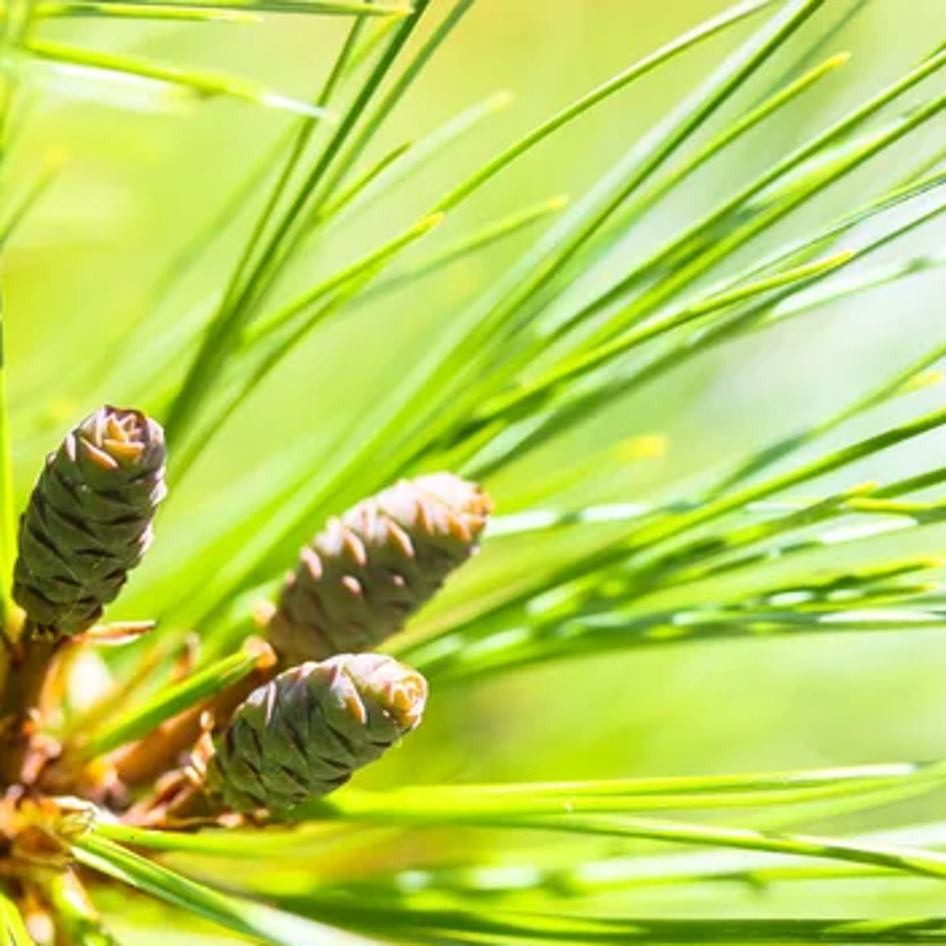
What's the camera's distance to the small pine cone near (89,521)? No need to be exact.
25 centimeters
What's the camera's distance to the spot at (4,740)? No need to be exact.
29 centimeters
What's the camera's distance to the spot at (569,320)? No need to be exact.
30 centimeters
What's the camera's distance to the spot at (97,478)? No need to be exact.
25 centimeters
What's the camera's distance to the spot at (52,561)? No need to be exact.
26 centimeters
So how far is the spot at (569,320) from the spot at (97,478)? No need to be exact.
7 centimeters
